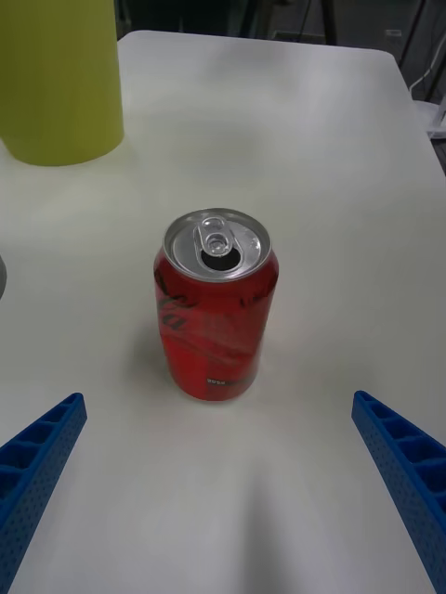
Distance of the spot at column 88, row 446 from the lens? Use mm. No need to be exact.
Approx. 237 millimeters.
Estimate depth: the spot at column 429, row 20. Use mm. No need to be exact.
Approx. 3062 millimeters.
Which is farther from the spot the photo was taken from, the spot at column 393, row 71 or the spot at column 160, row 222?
The spot at column 393, row 71.
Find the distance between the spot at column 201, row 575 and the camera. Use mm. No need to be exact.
Approx. 196 millimeters.
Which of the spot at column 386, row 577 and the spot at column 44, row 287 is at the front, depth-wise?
The spot at column 386, row 577.
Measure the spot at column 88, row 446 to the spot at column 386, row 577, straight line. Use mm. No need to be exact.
Approx. 190 millimeters.
